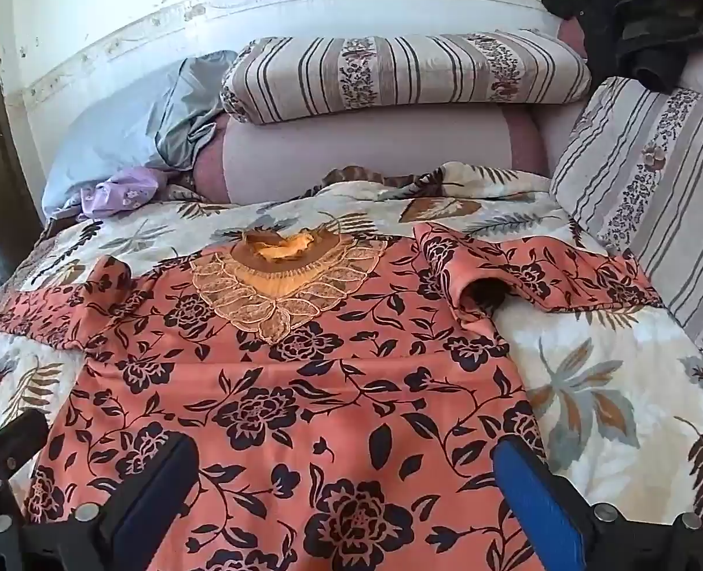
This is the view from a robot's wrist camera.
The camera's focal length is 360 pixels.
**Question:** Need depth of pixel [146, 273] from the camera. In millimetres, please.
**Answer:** Approximately 505 millimetres

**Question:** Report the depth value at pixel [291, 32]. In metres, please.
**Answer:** Approximately 0.794 metres

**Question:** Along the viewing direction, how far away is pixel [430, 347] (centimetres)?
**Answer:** Approximately 34.0 centimetres

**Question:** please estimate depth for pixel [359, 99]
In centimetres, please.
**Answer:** Approximately 63.4 centimetres

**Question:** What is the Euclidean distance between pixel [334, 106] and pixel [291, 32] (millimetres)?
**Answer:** Approximately 397 millimetres

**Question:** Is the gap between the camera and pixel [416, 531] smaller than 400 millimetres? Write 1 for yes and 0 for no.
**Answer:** 1

